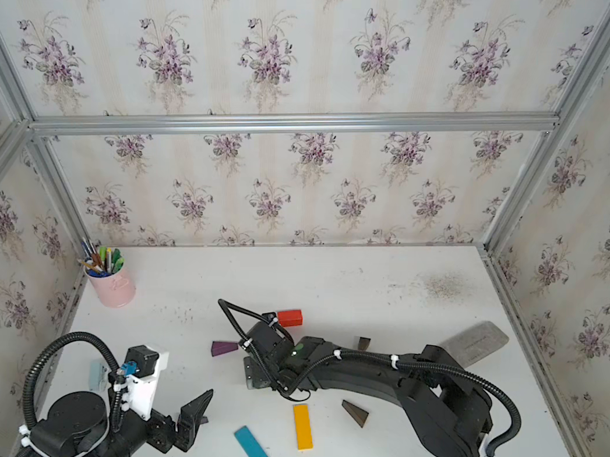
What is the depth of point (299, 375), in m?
0.664
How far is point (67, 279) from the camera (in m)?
1.139
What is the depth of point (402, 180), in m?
1.120
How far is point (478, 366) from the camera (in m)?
0.977
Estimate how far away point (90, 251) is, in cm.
103.0
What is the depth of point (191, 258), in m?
1.227
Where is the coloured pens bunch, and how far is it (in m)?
(98, 261), 1.041 m
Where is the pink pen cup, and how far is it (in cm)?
(118, 290), 102.8 cm
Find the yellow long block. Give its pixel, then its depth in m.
(303, 428), 0.888 m
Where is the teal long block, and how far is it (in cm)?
(243, 434), 87.1 cm
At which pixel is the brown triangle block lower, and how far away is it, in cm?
(360, 415), 88.2 cm
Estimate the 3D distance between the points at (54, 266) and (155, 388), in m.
0.733
